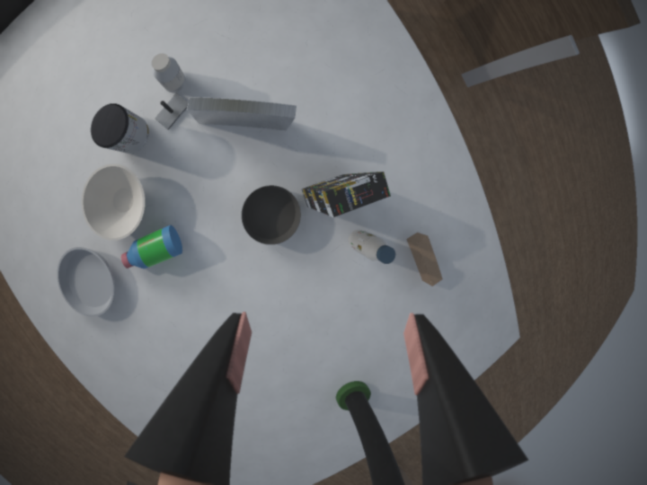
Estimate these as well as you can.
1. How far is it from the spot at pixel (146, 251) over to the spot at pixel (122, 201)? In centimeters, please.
12.2 cm
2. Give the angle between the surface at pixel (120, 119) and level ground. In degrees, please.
2°
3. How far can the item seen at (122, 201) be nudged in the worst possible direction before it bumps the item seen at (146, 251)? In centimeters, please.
1.9 cm
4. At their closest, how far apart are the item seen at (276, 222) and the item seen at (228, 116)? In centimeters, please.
10.7 cm
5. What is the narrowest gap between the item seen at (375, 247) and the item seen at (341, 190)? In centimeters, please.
7.9 cm
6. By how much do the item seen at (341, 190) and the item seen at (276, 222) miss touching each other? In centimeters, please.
1.9 cm
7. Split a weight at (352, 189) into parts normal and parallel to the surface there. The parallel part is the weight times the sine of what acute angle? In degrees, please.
0°
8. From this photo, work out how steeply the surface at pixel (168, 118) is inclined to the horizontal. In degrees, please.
2°
